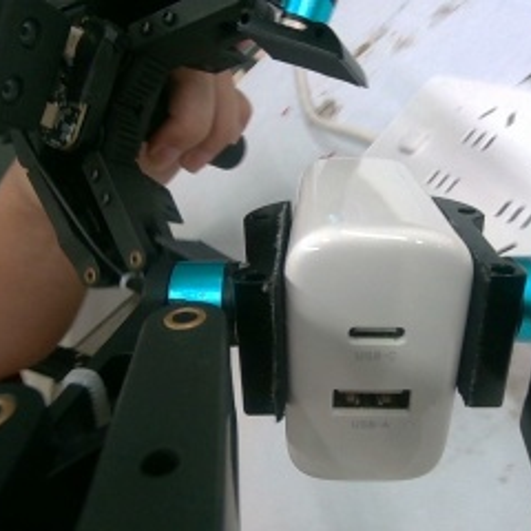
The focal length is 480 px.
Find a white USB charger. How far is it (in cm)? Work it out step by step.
Pixel: (379, 321)
Edge pixels: (287, 315), (466, 324)
Apparent size = sqrt((466 - 287)^2 + (324 - 315)^2) = 179 px
Real size: about 3.3 cm
Distance from the camera = focal length * real size / apparent size = 480 * 3.3 / 179 = 8.8 cm
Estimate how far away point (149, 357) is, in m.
0.068
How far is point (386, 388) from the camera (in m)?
0.092
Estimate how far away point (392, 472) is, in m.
0.100
